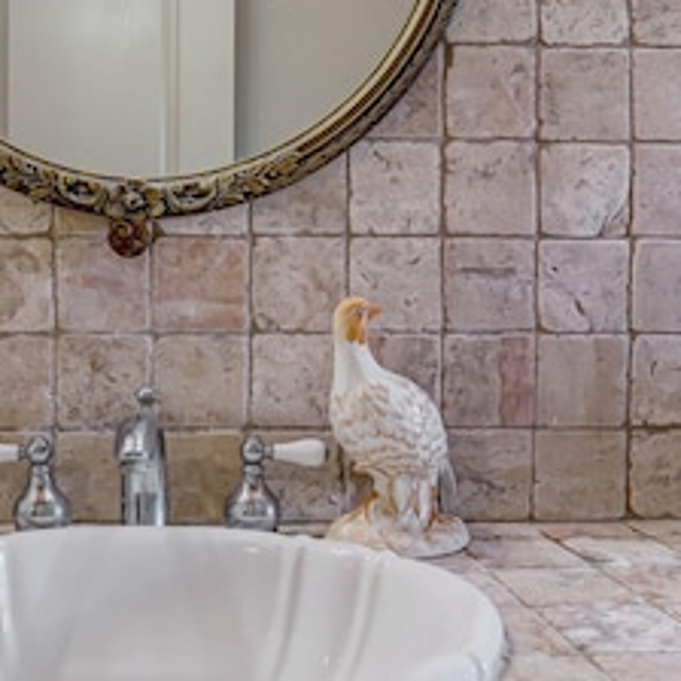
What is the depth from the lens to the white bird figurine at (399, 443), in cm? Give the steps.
Edge pixels: (378, 305), (378, 549)
True span parallel to the image plane ≈ 21.8 cm
Span in the image = 549 − 305 = 244 px
Focal length ≈ 1090 px
Distance = focal length × true span ÷ span in the image = 1090 × 21.8 ÷ 244 = 97.4 cm
